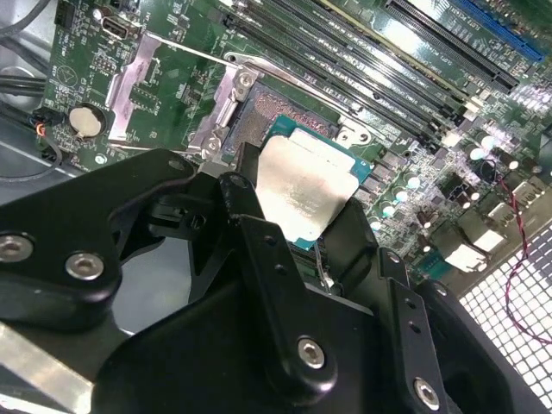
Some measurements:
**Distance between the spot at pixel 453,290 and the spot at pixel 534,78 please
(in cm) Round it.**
roughly 15 centimeters

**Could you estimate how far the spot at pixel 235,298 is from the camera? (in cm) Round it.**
roughly 8 centimeters

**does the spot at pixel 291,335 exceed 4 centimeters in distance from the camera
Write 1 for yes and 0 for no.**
1

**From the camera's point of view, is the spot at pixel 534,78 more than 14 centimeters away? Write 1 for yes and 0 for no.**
1

